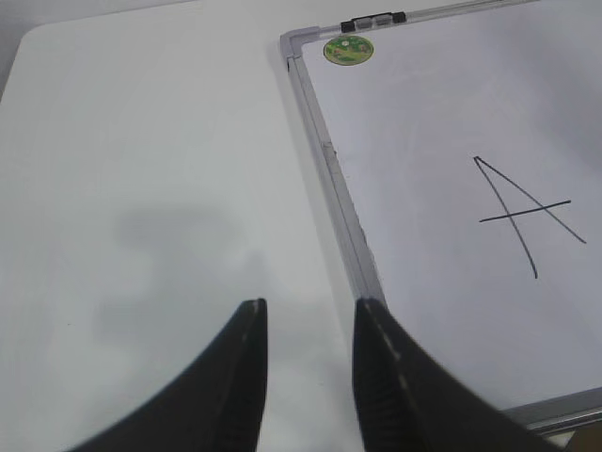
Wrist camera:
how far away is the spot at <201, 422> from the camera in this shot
6.8 centimetres
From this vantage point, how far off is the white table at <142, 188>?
42.5 centimetres
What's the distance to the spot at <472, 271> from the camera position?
36.3 centimetres
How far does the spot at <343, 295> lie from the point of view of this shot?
35.6 centimetres
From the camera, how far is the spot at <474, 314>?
34.1 centimetres
